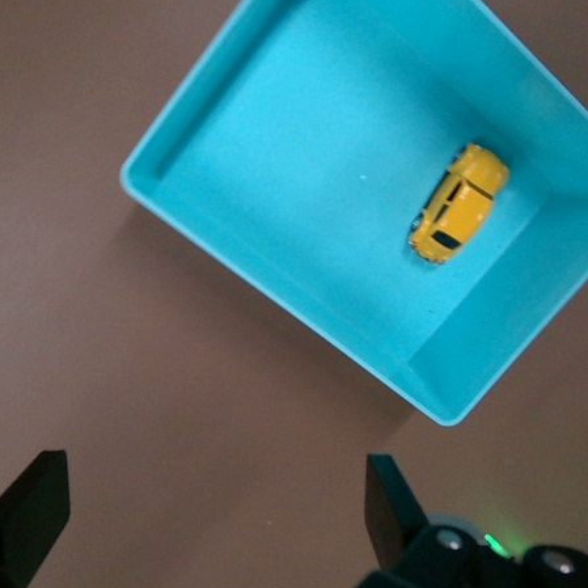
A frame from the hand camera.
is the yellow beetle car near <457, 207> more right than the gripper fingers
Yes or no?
yes

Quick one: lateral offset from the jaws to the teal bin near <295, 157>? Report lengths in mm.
right: 48 millimetres

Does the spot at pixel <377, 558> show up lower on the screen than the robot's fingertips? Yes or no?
yes

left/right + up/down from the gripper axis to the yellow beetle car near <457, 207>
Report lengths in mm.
right: 186 millimetres, then up: 91 millimetres

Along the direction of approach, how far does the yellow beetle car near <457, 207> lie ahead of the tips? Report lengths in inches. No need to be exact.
11 inches

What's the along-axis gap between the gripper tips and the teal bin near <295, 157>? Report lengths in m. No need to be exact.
0.30 metres

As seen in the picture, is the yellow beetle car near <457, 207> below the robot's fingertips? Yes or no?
no

